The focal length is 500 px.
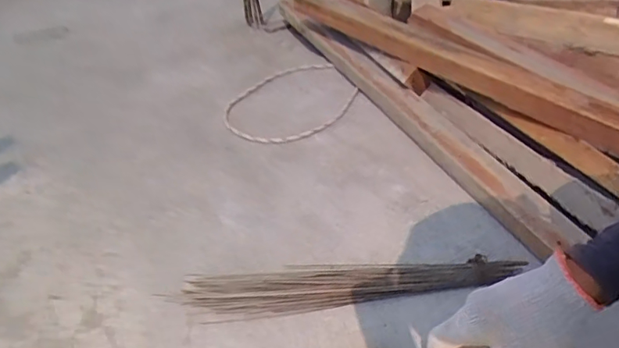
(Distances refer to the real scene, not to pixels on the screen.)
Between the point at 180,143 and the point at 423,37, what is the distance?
1.501 ft

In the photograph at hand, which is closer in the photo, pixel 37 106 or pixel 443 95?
pixel 443 95

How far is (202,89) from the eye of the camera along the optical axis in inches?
40.83

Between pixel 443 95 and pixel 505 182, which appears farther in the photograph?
pixel 443 95

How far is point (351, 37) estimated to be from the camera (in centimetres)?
102.0

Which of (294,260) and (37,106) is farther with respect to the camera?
(37,106)

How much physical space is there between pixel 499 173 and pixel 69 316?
603mm

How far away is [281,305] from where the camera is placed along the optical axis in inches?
23.30

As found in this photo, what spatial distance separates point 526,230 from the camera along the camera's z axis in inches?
26.00

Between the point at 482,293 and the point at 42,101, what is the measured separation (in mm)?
959

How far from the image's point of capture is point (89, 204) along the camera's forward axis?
0.774m

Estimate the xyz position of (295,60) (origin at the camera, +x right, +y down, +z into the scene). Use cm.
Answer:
(-3.0, -24.8, 108.4)

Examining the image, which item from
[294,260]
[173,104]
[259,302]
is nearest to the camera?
[259,302]

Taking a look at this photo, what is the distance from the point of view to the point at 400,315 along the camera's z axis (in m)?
0.597

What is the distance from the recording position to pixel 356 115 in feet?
3.000

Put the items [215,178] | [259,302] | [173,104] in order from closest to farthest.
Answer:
[259,302] < [215,178] < [173,104]

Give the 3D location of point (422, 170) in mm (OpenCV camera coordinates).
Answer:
(180, -6, 795)

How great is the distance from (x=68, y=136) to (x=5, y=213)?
224 mm

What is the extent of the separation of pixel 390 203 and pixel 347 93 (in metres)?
0.318

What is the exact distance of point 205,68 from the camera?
3.717 ft

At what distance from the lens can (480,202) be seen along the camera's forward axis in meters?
0.731

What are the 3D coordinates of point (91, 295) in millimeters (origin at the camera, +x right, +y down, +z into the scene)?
(-274, 153, 625)

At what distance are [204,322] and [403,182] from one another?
0.370m
